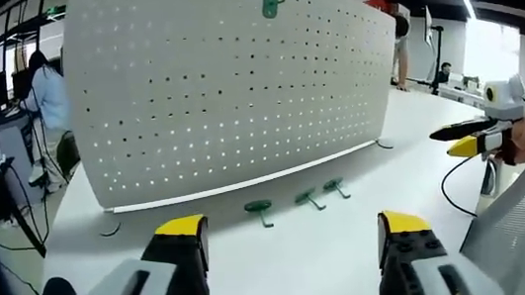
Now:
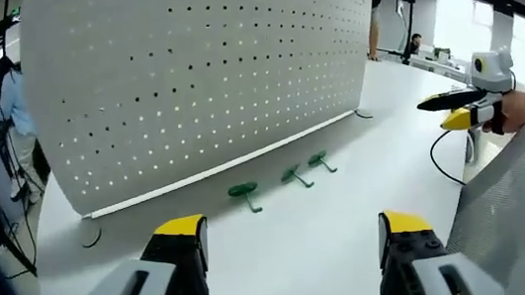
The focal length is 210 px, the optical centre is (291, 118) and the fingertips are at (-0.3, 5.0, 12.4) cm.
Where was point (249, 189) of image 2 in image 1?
[264, 206]
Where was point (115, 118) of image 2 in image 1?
[148, 128]
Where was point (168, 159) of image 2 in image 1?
[193, 171]
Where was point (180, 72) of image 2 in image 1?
[210, 96]
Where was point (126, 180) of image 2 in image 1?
[151, 184]
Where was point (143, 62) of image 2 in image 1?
[177, 83]
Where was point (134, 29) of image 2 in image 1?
[170, 52]
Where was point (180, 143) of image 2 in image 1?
[205, 158]
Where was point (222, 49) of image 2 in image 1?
[250, 77]
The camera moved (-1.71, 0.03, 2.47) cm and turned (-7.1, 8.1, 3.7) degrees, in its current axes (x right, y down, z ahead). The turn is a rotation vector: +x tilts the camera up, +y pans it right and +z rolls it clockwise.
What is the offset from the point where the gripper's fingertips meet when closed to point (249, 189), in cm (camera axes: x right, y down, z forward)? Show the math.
Same point in image 1: (264, 206)
Lens distortion: small
With the camera's turn undone = (264, 206) rotated by (7.1, -8.1, -3.7) degrees = (240, 181)
Disparity in x = 240 - 249 = -9 px, too small to triangulate
Estimated depth ≈ 29.3 cm
Right of the camera ≈ -6.1 cm
Down from the camera ≈ 10.4 cm
Offset = (right, down, depth) - fingertips = (-6.1, 10.4, 29.3) - (-0.3, 5.0, 12.4) = (-5.8, 5.4, 16.9) cm
Between the fingers? no
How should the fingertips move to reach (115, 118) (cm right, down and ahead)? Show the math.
Same point in image 1: (148, 128)
Lens distortion: too large to triangulate
Estimated depth ≈ 18.9 cm
Right of the camera ≈ -21.6 cm
Down from the camera ≈ -0.1 cm
Offset = (right, down, depth) - fingertips = (-21.6, -0.1, 18.9) - (-0.3, 5.0, 12.4) = (-21.3, -5.1, 6.5) cm
Between the fingers? no
